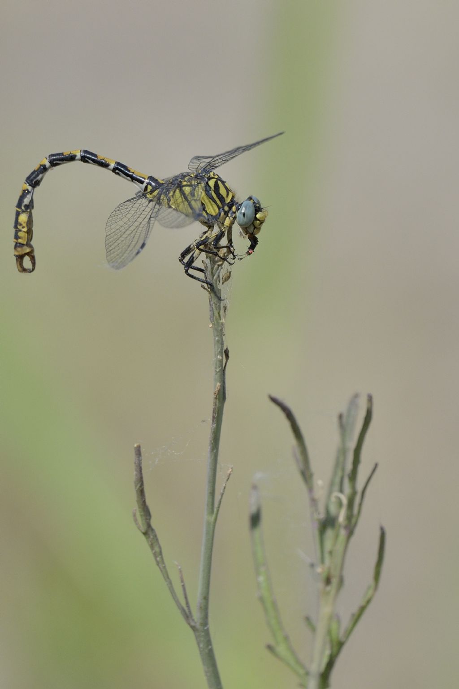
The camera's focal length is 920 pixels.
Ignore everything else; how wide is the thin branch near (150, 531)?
0.2 cm
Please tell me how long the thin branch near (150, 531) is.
2.9 cm
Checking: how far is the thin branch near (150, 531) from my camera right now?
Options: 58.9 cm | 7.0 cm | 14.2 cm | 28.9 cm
14.2 cm
